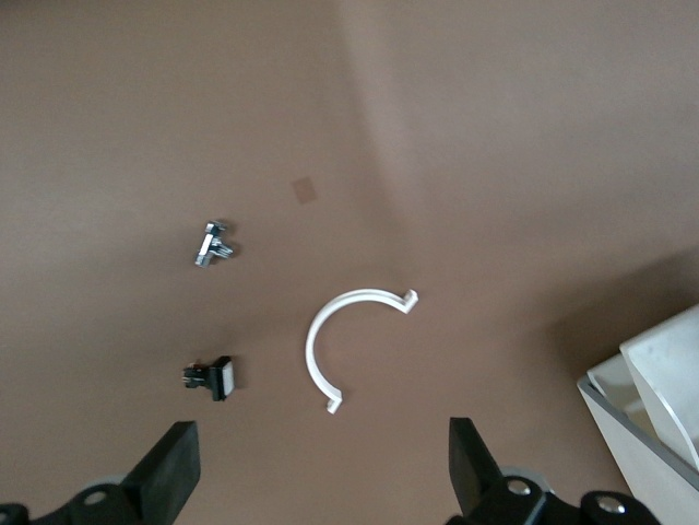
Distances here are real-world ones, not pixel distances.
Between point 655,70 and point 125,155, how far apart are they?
65.4cm

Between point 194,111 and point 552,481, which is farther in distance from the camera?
point 552,481

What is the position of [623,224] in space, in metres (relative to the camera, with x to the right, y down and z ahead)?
(0.357, -0.056, 0.554)

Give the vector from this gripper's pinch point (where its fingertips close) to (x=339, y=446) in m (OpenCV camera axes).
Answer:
(-0.010, 0.196, 0.444)

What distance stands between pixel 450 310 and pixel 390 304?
0.271 ft

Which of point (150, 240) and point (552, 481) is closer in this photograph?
point (150, 240)

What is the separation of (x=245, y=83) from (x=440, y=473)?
0.595 meters

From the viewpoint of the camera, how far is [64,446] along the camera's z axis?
0.588m

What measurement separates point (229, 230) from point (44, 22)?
303mm

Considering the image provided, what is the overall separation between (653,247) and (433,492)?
467 millimetres

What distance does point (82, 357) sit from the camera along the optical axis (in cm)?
56.1

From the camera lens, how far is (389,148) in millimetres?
520

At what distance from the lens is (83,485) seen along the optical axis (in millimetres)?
600

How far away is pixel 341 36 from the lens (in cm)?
48.9

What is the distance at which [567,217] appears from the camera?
1.800 feet

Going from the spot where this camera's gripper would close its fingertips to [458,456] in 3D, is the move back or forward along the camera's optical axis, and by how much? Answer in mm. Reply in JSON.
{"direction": "back", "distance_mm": 28}

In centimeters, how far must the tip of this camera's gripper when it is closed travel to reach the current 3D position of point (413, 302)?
39.9

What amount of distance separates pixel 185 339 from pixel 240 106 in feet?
1.006

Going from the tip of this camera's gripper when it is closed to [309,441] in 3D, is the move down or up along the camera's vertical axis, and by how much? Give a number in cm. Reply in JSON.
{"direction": "down", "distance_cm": 18.7}

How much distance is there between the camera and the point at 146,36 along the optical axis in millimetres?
480

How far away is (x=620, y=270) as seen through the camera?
22.35 inches

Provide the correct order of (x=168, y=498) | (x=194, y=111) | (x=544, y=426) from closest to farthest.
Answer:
1. (x=168, y=498)
2. (x=194, y=111)
3. (x=544, y=426)

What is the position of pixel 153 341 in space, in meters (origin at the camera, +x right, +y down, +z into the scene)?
(-0.265, 0.099, 0.560)

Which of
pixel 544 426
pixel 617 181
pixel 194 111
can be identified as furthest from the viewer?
pixel 544 426

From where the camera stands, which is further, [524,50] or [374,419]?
[374,419]

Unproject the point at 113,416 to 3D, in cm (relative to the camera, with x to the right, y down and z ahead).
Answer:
(-33.2, 20.6, 58.1)

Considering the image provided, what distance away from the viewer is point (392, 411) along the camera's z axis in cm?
59.9
